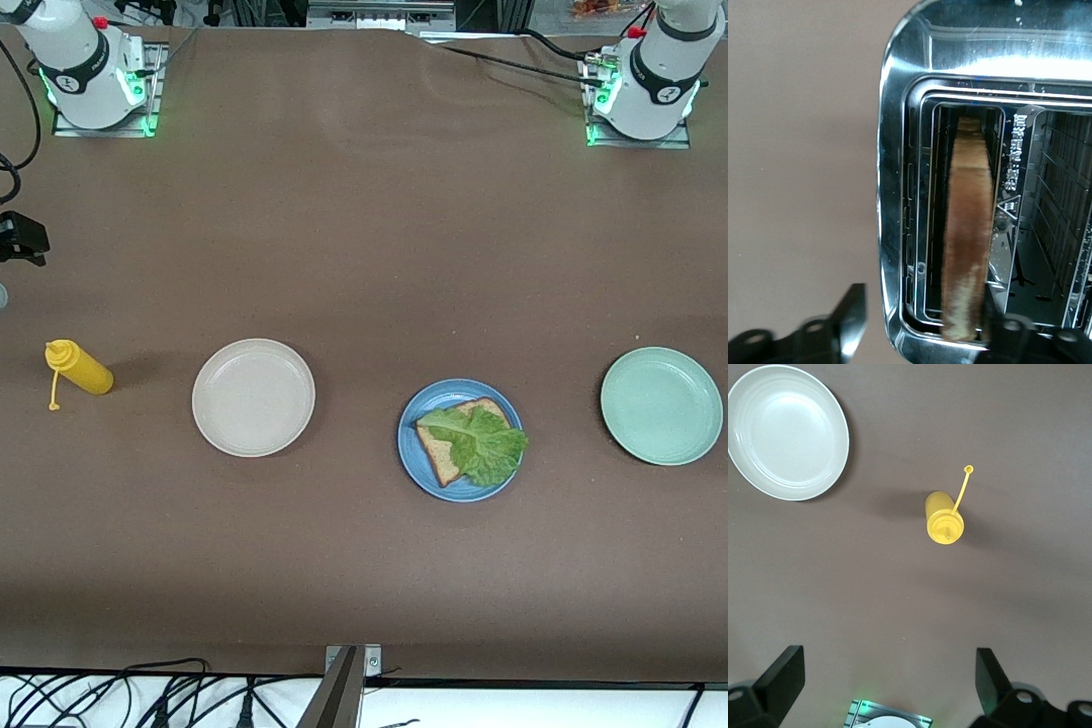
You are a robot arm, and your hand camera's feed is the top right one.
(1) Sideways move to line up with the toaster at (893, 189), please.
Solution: left: 16mm
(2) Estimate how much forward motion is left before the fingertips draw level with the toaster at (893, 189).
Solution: 9mm
